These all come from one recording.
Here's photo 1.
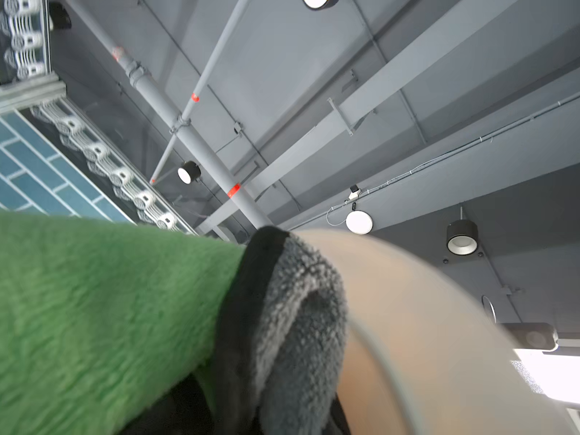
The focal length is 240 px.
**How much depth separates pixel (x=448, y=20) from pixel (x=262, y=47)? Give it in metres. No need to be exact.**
approx. 0.9 metres

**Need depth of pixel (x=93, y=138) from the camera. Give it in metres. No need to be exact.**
approx. 0.7 metres

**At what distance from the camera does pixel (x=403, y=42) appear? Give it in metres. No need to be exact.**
approx. 1.7 metres

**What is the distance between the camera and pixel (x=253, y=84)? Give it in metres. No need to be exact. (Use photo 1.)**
approx. 2.3 metres

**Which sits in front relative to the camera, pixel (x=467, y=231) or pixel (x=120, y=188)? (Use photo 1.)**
pixel (x=120, y=188)

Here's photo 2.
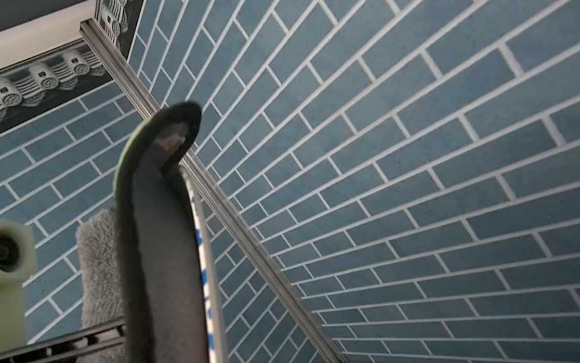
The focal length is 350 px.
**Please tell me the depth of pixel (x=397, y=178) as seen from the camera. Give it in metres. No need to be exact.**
approx. 0.5 metres

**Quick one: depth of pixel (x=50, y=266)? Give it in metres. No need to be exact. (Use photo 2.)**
approx. 0.5 metres

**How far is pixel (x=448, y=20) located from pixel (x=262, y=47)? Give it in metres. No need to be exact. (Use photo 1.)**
approx. 1.4 metres

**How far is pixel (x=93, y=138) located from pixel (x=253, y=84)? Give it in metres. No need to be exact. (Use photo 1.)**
approx. 1.9 metres

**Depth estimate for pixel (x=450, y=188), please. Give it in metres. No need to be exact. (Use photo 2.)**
approx. 0.5 metres

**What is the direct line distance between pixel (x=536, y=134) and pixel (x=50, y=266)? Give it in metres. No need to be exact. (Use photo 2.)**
approx. 0.7 metres

